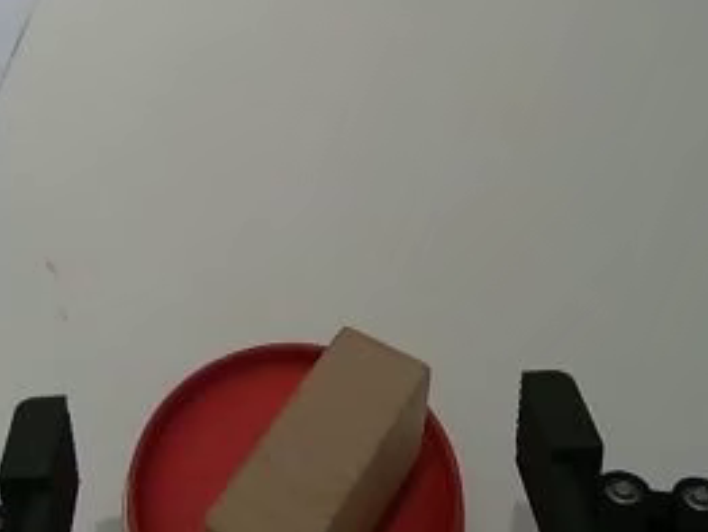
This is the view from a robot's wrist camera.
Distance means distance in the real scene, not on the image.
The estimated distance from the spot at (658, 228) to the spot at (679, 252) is 0.008m.
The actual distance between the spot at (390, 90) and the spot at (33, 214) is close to 0.107m.
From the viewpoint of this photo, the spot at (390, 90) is 0.307m away.
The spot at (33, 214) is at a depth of 0.274m.
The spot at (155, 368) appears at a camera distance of 0.251m.
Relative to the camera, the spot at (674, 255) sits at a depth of 0.283m.
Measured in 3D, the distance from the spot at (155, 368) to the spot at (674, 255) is 0.136m.
